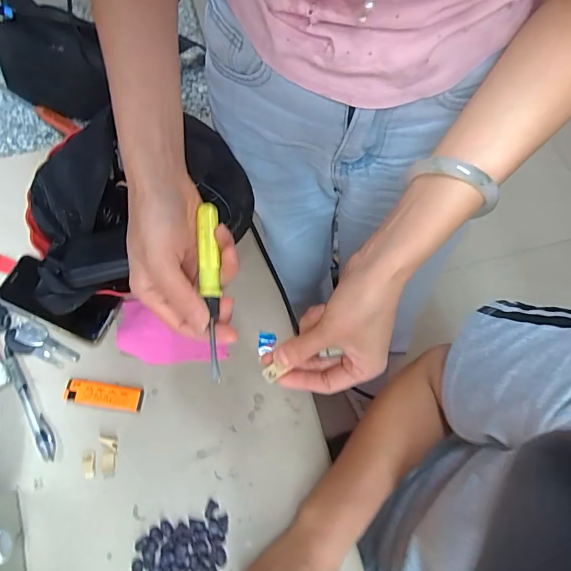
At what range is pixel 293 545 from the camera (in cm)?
38.9

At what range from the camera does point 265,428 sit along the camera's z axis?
0.46m

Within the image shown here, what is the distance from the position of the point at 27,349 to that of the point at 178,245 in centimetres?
29.3

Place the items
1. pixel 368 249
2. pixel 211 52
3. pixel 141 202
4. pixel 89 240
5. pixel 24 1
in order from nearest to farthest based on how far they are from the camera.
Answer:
pixel 141 202 → pixel 368 249 → pixel 211 52 → pixel 89 240 → pixel 24 1

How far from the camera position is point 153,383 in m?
0.47

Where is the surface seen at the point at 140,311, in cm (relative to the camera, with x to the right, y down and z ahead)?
(-16.6, 3.0, 48.4)

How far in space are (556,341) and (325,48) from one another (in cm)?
27.1

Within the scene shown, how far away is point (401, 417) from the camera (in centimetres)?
42.9

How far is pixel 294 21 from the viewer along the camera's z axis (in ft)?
1.08

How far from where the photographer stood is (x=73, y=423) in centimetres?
44.4

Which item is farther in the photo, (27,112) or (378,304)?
(27,112)

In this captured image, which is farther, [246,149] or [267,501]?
[246,149]

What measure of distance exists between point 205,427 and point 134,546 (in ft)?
0.42

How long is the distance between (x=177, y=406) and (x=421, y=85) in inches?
15.13

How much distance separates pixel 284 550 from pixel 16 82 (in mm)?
672

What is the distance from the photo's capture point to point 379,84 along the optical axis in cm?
35.0

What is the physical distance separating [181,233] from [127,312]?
0.734ft

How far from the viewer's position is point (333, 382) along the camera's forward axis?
13.74 inches

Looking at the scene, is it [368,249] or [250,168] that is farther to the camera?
[250,168]

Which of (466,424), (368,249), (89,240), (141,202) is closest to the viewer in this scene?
(141,202)

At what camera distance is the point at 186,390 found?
1.544 ft

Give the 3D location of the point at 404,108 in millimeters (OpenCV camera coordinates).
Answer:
(99, -148, 375)

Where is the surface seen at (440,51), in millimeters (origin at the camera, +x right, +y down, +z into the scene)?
(113, -173, 333)
